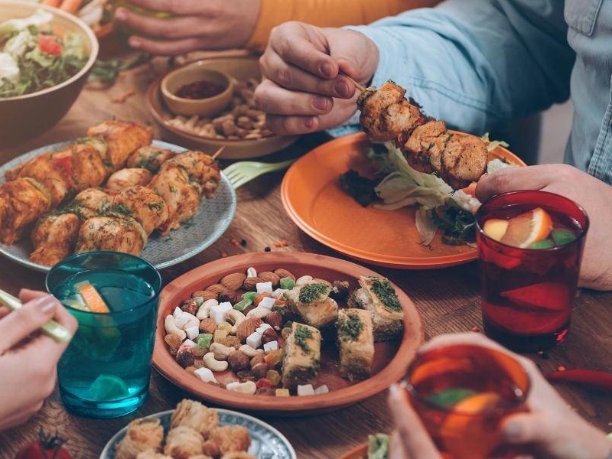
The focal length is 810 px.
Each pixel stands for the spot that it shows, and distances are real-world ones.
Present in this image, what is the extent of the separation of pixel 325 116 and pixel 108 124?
77 centimetres

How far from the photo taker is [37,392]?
1.55 m

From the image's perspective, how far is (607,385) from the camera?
1966 mm

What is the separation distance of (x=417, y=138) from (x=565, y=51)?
116 centimetres

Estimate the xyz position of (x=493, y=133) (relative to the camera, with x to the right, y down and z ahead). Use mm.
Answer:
(818, -420, 3590)

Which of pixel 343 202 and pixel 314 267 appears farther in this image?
pixel 343 202

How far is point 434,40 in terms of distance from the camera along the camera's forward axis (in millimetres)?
3257

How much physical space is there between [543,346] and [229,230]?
103 cm

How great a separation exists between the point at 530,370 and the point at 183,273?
1239 millimetres

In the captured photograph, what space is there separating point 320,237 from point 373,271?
0.19 meters

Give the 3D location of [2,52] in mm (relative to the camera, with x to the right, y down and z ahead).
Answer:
(-1185, -693, 3079)

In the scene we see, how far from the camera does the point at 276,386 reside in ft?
6.30

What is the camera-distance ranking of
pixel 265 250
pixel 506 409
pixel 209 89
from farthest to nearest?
pixel 209 89 > pixel 265 250 > pixel 506 409

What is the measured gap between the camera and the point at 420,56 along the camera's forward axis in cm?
317

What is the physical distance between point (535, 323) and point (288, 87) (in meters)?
1.25

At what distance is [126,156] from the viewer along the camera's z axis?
2729mm

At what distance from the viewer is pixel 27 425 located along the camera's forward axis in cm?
181

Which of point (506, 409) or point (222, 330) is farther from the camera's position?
point (222, 330)

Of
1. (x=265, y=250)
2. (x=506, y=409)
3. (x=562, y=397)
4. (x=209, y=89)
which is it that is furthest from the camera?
(x=209, y=89)

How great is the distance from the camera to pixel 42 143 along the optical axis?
2.98 meters

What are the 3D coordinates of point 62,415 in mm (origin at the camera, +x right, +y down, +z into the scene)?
(-567, 432, 1844)

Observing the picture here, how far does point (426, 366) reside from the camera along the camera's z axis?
1425mm

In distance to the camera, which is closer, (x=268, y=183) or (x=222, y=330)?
(x=222, y=330)
